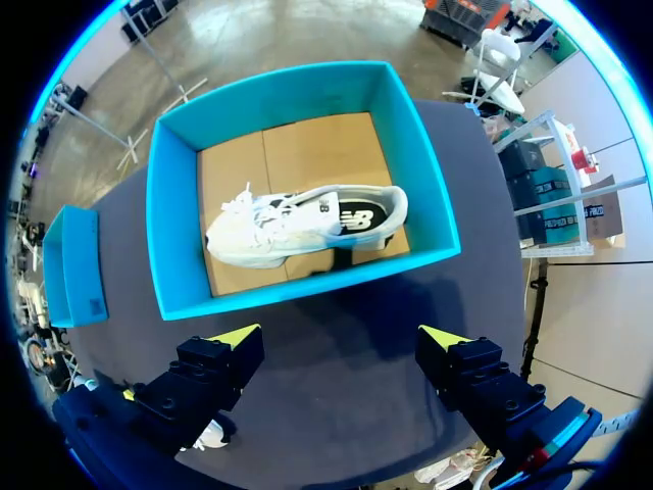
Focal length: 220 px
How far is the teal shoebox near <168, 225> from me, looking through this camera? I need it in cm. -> It's about 23.3 cm away.
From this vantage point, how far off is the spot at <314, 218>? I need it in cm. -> 24.1 cm, roughly.
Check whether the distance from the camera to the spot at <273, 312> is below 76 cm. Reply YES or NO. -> YES.
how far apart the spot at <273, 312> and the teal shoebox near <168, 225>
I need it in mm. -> The distance is about 220 mm.
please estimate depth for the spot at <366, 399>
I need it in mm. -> The depth is 345 mm.
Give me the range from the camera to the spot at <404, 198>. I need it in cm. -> Depth: 23.8 cm.
